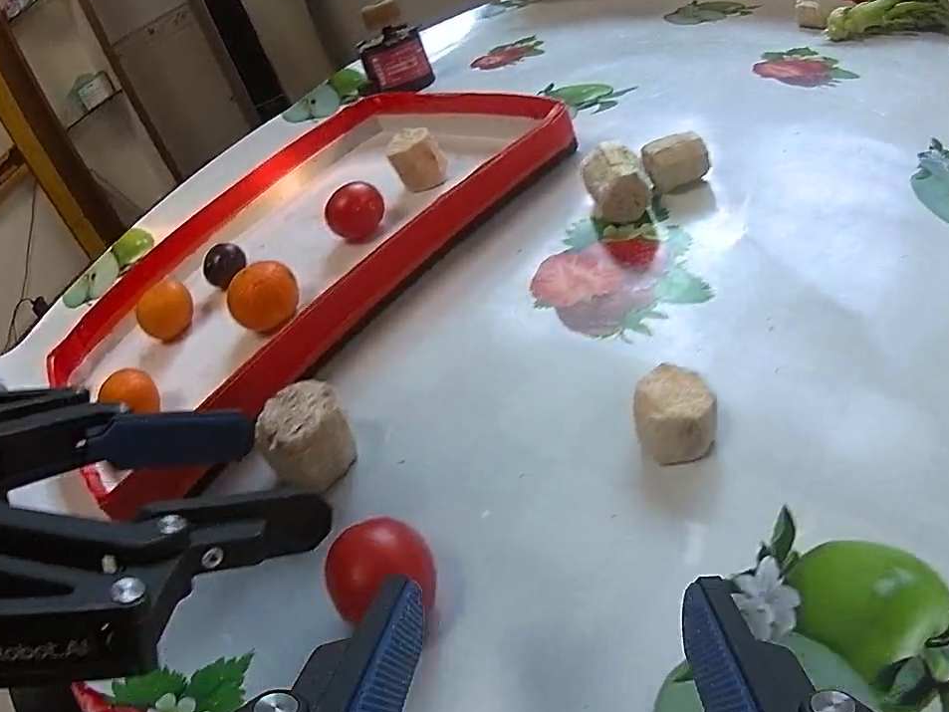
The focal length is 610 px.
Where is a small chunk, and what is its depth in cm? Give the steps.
Position in the image: (674, 403)
Endpoints: (675, 365), (675, 463)
Apparent size = 463 - 365 = 98 px
Physical size ~ 2.9 cm
Distance from the camera = focal length * physical size / apparent size = 610 * 2.9 / 98 = 18.1 cm
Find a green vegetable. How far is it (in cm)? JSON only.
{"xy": [895, 8], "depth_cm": 36.3}
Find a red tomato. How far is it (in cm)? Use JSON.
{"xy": [375, 547], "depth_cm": 15.5}
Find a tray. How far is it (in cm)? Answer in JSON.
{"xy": [248, 371], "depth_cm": 21.5}
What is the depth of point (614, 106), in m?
0.349
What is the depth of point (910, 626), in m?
0.132
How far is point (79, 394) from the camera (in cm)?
17.0
